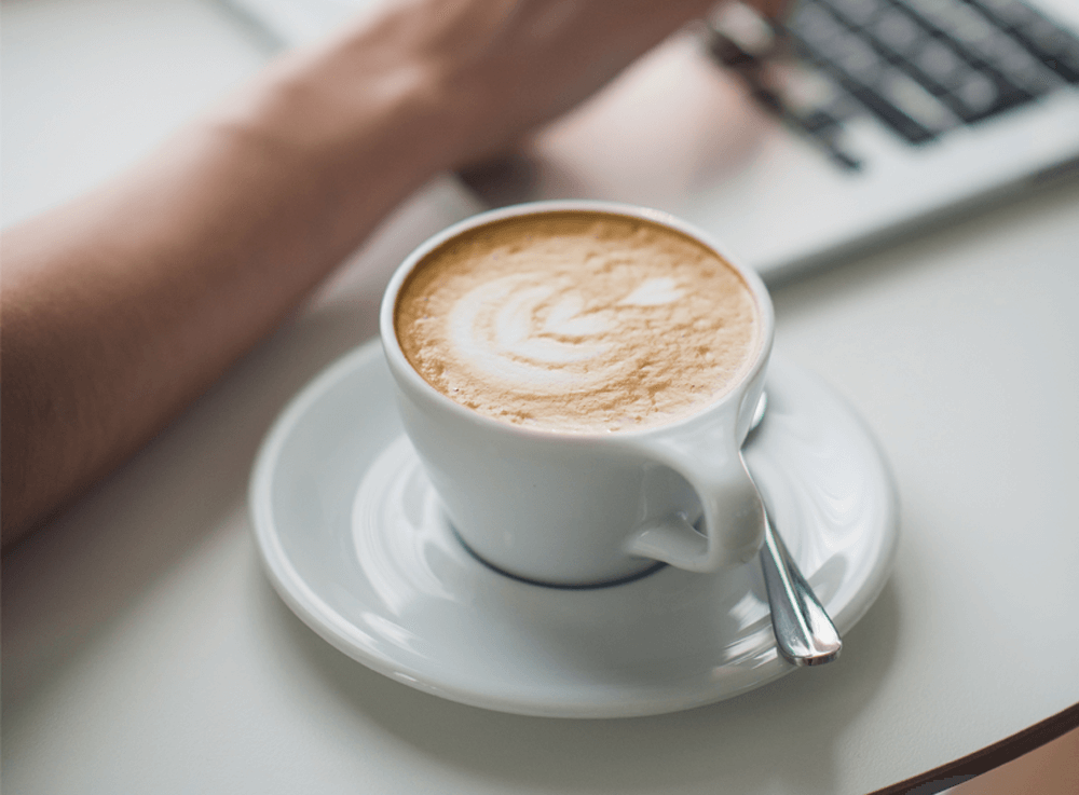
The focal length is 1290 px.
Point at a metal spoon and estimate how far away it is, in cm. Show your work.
Position in the image: (792, 595)
Opposite edges: (762, 393), (811, 665)
Span in the image = sqrt((811 - 762)**2 + (665 - 393)**2) = 276 px
Actual span ~ 6.3 cm
Distance from the camera = focal length * actual span / span in the image = 1290 * 6.3 / 276 = 29.4 cm
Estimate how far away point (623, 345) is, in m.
0.321
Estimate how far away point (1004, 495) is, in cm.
34.8
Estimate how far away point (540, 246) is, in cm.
35.3
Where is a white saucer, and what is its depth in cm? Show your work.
Position in the image: (527, 631)
Opposite edges: (259, 545), (885, 575)
Span in the image = sqrt((885 - 259)**2 + (575 - 545)**2) = 627 px
Actual span ~ 15.2 cm
Distance from the camera = focal length * actual span / span in the image = 1290 * 15.2 / 627 = 31.3 cm
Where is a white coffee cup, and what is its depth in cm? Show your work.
Position in the image: (587, 473)
Opposite edges: (399, 401), (762, 515)
Span in the image = sqrt((762 - 399)**2 + (515 - 401)**2) = 380 px
Actual span ~ 8.8 cm
Distance from the camera = focal length * actual span / span in the image = 1290 * 8.8 / 380 = 29.9 cm
